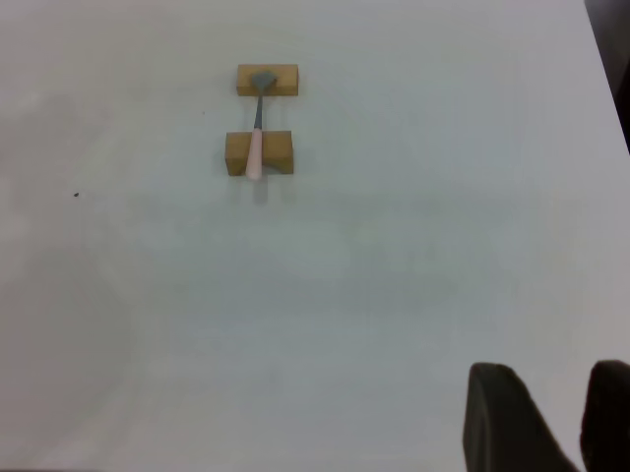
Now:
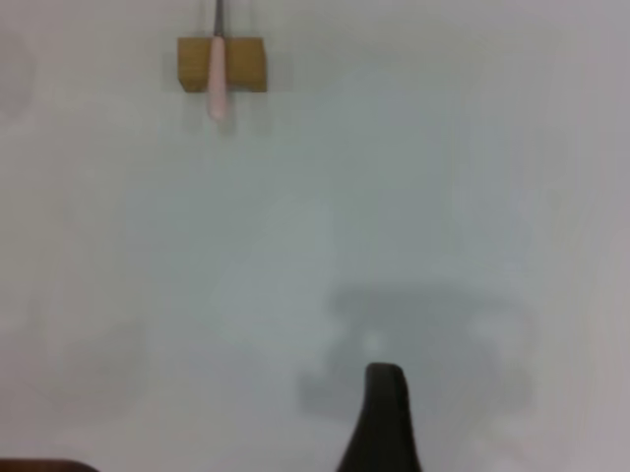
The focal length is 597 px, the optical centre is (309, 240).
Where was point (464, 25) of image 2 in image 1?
[448, 128]
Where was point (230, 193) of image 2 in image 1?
[262, 245]
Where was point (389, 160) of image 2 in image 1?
[395, 220]
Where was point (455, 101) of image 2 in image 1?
[446, 178]
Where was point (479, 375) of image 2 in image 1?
hidden
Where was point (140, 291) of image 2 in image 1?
[181, 322]
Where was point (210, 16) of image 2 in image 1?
[250, 126]
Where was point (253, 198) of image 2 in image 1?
[281, 249]
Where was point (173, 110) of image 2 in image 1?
[218, 187]
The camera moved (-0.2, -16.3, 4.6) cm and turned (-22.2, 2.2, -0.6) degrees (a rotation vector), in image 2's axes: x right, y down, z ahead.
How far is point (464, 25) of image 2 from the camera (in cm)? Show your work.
In image 1: (448, 128)
Lens distortion: small
Corrected for the turn = (448, 128) rotated by (22.2, -2.2, 0.6) degrees = (448, -141)
Disparity in y = -141 - 25 = -166 px
Pixels from centre = -141 - 240 = -381 px
Depth = (focal length * move down - pixels from centre * move ahead) / disparity = (597 * (-16.3) - (-381) * 4.6) / (-166) = (-9731.1 - (-1752.6)) / (-166) = -7978.5 / (-166) = 48.1 cm
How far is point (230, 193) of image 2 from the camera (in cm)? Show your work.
In image 1: (262, 245)
Lens distortion: small
Corrected for the turn = (262, 245) rotated by (22.2, -2.2, 0.6) degrees = (235, 1)
Disparity in y = 1 - 193 = -192 px
Pixels from centre = 1 - 240 = -239 px
Depth = (focal length * move down - pixels from centre * move ahead) / disparity = (597 * (-16.3) - (-239) * 4.6) / (-192) = (-9731.1 - (-1099.4)) / (-192) = -8631.7 / (-192) = 45.0 cm
